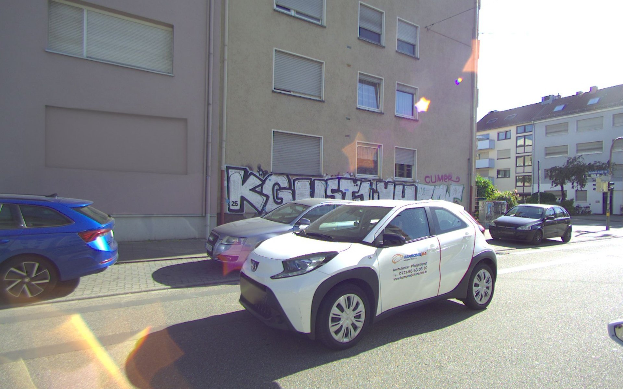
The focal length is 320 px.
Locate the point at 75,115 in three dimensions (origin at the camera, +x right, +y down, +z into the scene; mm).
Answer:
(-6333, -2073, 8479)

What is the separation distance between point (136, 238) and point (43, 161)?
2896 millimetres

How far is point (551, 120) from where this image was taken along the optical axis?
42235 millimetres

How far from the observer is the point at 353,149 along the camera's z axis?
42.5ft

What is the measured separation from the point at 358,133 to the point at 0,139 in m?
10.8

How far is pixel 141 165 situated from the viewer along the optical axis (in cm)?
928

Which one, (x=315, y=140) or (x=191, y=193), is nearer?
(x=191, y=193)

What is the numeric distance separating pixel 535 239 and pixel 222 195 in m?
11.3

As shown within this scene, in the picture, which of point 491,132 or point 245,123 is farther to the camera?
point 491,132

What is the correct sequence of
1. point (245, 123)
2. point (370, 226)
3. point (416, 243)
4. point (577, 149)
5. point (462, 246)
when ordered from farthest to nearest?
point (577, 149), point (245, 123), point (370, 226), point (462, 246), point (416, 243)

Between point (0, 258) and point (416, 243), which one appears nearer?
point (416, 243)

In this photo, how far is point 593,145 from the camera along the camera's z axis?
127 feet

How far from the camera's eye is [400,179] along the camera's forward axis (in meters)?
14.3

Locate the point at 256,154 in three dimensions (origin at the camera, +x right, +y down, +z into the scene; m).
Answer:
(-1.96, -1.39, 10.88)

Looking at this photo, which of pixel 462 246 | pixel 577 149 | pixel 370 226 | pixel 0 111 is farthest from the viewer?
pixel 577 149

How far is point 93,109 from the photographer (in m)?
8.53

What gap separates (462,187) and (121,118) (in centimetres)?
1532

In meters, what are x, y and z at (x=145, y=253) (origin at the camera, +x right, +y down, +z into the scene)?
(-3.97, 1.27, 7.51)

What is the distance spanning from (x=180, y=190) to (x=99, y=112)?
2.88 meters

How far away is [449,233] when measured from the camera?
4309 millimetres

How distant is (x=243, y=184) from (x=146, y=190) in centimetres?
288

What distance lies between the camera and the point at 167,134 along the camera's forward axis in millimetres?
9649

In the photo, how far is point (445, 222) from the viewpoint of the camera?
4327 millimetres
